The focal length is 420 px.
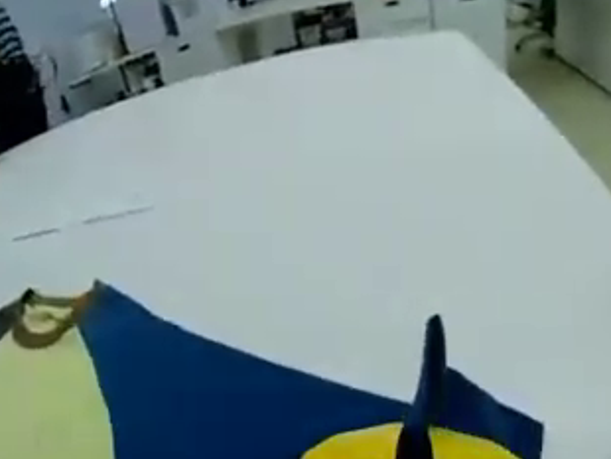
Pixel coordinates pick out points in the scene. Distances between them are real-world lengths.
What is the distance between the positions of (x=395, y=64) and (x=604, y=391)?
60.1cm

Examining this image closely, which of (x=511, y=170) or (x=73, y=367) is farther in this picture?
(x=511, y=170)

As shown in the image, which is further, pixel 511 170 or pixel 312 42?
pixel 312 42

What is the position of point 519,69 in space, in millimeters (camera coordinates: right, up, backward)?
(1518, 1204, -2628)

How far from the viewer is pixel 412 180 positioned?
0.349m

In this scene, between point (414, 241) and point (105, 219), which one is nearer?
point (414, 241)

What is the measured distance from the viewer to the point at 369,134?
0.438m

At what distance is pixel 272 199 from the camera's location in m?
0.381

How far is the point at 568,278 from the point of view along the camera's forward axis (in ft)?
0.715

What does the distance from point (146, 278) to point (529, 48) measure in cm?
365.2

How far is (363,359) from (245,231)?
0.562 feet

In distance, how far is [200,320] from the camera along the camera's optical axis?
287 millimetres

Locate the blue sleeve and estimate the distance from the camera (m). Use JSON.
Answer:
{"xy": [227, 416], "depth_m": 0.215}

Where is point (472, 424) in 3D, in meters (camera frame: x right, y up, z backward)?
(0.072, -0.090, -0.166)

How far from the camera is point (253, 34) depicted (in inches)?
106.95

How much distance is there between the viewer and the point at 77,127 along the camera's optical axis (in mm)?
915

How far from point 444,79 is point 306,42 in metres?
4.102

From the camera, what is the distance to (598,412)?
0.487ft
